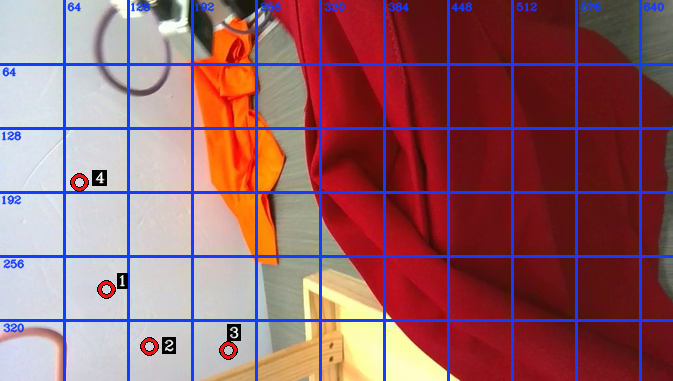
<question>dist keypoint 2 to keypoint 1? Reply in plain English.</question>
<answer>The distance is about 9.9 centimetres.</answer>
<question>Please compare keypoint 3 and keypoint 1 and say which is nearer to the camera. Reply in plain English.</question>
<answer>Looks like keypoint 1.</answer>
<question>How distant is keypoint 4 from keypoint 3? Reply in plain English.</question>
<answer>The distance is about 31.6 centimetres.</answer>
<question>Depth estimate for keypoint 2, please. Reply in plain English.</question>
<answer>Somewhere near 46.4 centimetres.</answer>
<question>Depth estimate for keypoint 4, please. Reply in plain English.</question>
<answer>It's about 43.8 centimetres away.</answer>
